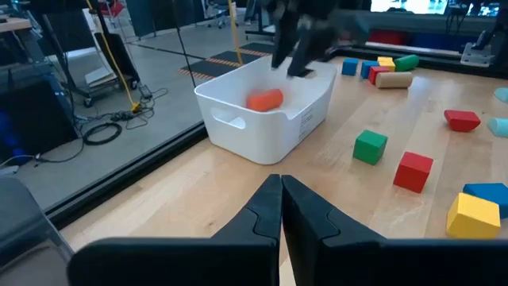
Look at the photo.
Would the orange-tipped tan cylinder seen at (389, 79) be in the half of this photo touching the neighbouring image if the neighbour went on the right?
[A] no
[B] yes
B
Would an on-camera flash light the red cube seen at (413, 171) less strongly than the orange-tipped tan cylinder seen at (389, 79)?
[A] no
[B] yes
A
